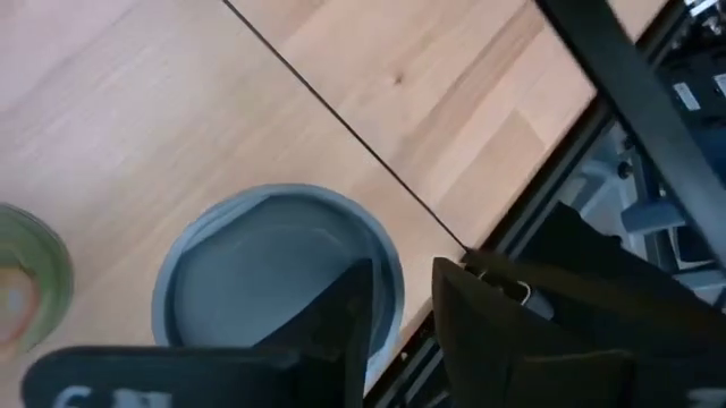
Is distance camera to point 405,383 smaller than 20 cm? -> no
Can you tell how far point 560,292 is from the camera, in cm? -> about 14.6 cm
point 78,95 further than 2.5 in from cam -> yes
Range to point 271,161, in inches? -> about 6.8 in
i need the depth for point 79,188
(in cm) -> about 14.9 cm
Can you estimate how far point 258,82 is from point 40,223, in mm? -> about 106 mm
